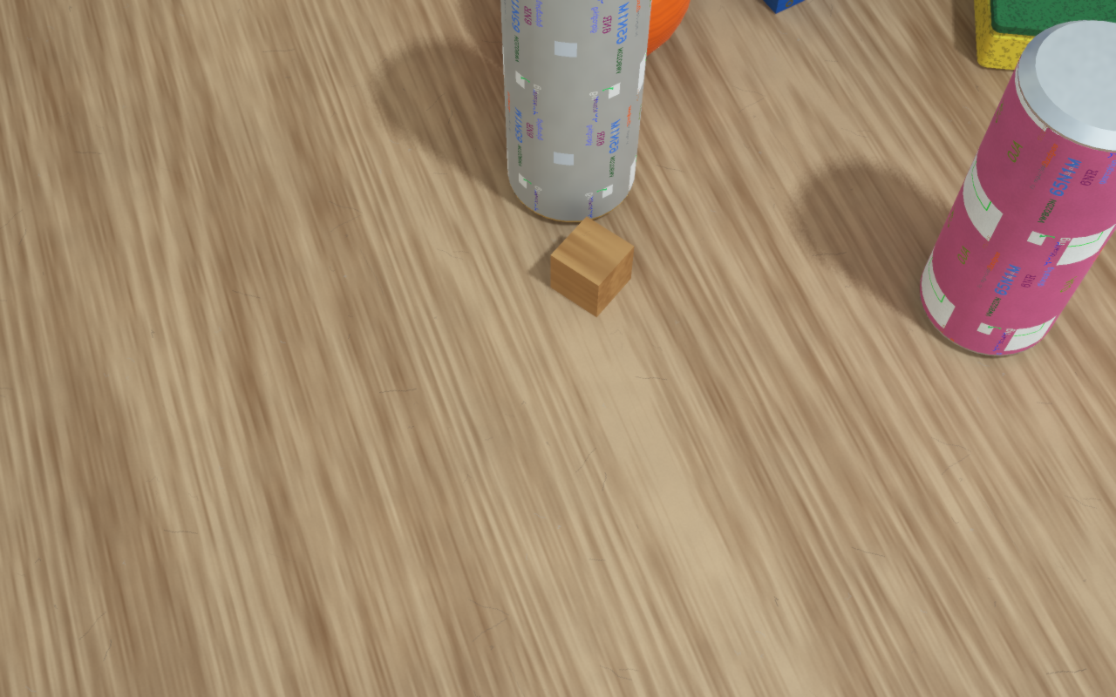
Measured point to point, the can @ (x=1031, y=198) and the block @ (x=591, y=266) are 6.3 in apart.
When the can @ (x=1031, y=198) and the block @ (x=591, y=266) are compared by distance to the camera, the closer is the can.
The estimated distance from the spot at pixel (x=1106, y=253) to the spot at pixel (x=545, y=138) is 9.3 in.
Looking at the spot at pixel (x=1093, y=24) and the spot at pixel (x=302, y=148), the one further back is the spot at pixel (x=302, y=148).
Looking through the camera, the spot at pixel (x=933, y=85) is about 22.8 in away.
The distance from the camera to the spot at pixel (x=630, y=411) comes out to 19.6 in.
